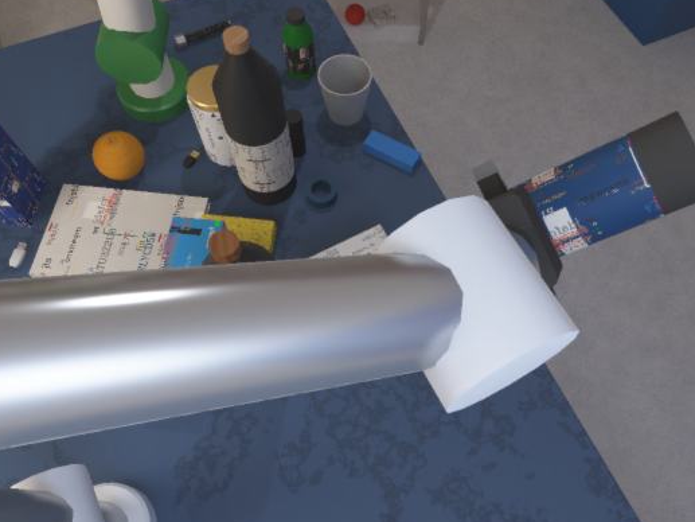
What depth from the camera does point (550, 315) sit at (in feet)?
1.012

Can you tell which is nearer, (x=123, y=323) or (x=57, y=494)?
(x=123, y=323)

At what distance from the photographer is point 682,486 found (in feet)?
4.560

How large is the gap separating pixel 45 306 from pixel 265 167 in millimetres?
668

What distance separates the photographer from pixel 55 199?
3.232 ft

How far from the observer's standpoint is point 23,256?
3.072ft

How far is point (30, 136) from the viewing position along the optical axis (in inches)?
40.99

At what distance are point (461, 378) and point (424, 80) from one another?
1775 mm

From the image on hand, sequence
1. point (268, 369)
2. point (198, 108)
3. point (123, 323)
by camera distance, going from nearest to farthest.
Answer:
point (123, 323) → point (268, 369) → point (198, 108)

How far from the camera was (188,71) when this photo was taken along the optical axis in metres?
1.059

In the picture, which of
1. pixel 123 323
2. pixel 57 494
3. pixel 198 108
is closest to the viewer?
pixel 123 323

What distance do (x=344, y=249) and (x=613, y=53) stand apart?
5.260 feet

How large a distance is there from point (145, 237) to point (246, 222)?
0.155m

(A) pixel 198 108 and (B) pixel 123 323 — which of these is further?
(A) pixel 198 108

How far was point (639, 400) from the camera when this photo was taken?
4.857 feet

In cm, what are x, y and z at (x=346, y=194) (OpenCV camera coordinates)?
(-0.2, -10.8, 98.2)

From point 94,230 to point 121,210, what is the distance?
5.0 centimetres

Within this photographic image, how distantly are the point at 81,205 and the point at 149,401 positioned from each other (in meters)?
0.802

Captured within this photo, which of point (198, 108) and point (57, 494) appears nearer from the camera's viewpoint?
point (57, 494)

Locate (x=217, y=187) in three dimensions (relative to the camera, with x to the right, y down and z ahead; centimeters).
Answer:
(-21.1, -11.9, 99.1)

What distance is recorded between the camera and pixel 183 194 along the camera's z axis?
0.986m

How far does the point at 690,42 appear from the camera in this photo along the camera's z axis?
201.0cm

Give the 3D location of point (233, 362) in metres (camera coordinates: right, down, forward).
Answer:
(-0.048, 0.043, 0.256)
